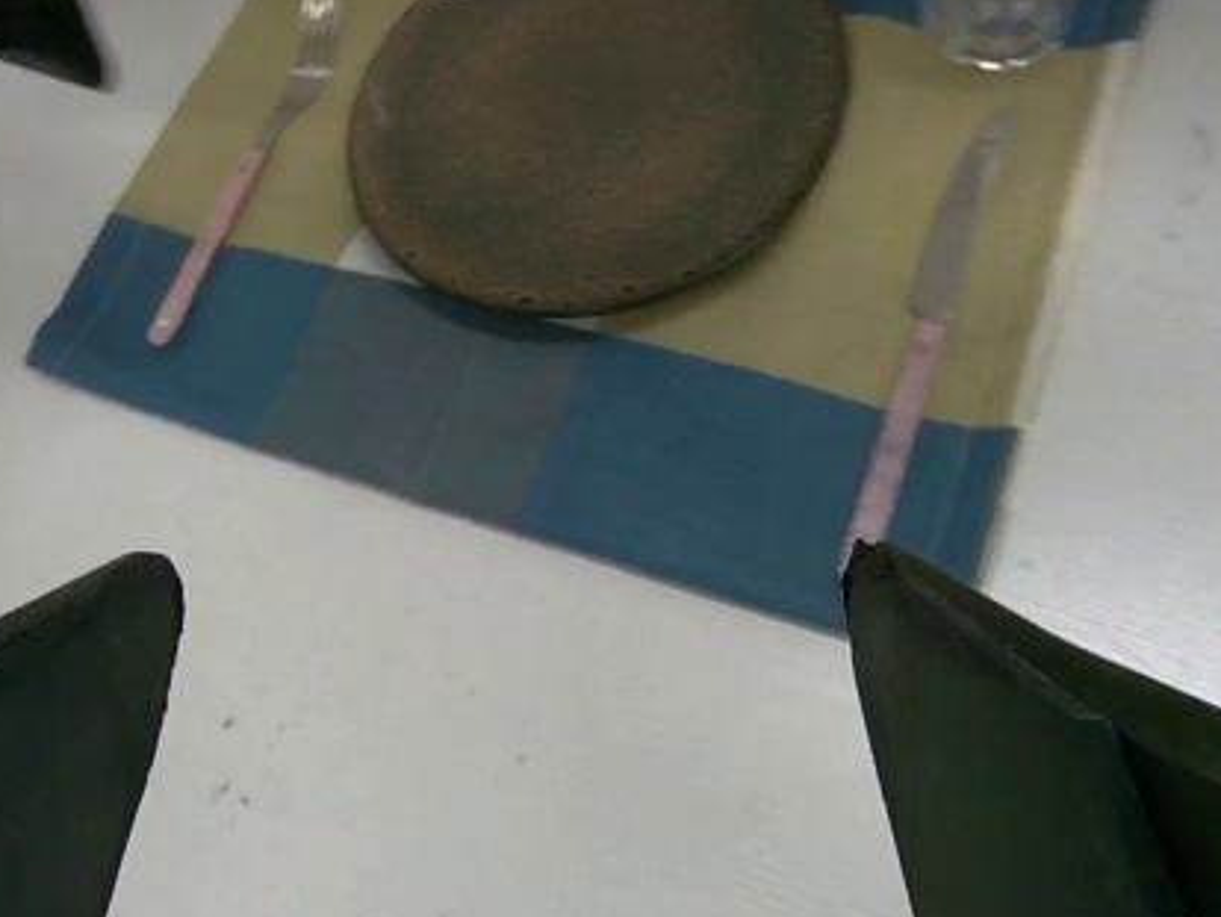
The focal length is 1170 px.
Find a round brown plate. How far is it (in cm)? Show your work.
Location: (600, 110)
Opposite edges: (355, 112), (839, 112)
Span in the image = 839 - 355 = 484 px
Physical span: about 23.7 cm
Depth = focal length * physical span / span in the image = 1170 * 23.7 / 484 = 57.3 cm
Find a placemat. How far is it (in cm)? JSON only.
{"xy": [679, 440], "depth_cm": 48.4}
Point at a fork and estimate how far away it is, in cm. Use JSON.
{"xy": [319, 16], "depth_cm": 64.7}
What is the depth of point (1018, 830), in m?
0.10
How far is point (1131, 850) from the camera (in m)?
0.08
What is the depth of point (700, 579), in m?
0.46
